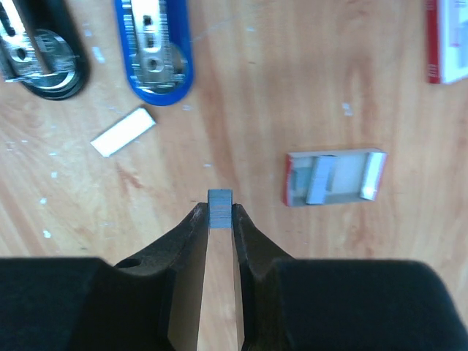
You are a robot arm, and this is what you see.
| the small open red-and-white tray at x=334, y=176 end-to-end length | 2.8 inches |
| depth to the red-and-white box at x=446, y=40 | 6.4 inches |
